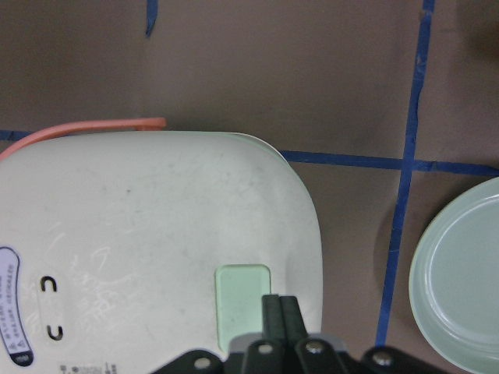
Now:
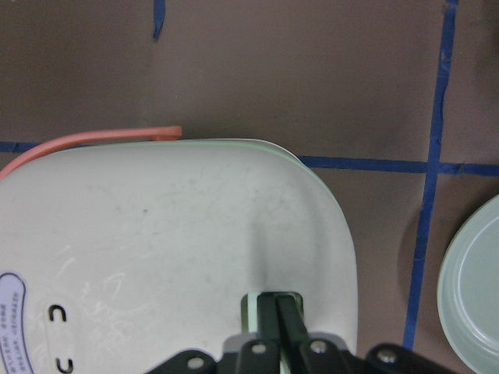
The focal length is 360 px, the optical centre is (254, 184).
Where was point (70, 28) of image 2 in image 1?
[66, 23]
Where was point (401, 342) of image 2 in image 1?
[375, 329]
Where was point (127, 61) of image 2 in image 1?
[120, 57]
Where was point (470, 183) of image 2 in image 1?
[442, 179]
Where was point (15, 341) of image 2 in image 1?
[9, 310]
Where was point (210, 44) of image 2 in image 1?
[199, 42]
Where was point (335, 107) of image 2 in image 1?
[317, 105]
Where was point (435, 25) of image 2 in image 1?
[412, 30]
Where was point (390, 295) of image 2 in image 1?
[366, 285]
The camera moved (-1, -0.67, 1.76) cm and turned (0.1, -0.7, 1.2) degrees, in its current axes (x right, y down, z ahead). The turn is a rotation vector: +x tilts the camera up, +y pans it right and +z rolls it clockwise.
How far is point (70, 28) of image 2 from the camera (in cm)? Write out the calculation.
Match in image 1: (66, 23)
Lens distortion: small
Without the rotation = (66, 23) rotated by (-0.1, 0.7, -1.2) degrees = (68, 29)
Disparity in x = 68 − 70 = -2 px, too small to triangulate
Depth ≈ 32.0 cm
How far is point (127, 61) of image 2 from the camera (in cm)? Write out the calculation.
Match in image 1: (120, 57)
Lens distortion: small
Without the rotation = (120, 57) rotated by (-0.1, 0.7, -1.2) degrees = (122, 61)
Disparity in x = 122 − 127 = -5 px, too small to triangulate
Depth ≈ 32.1 cm
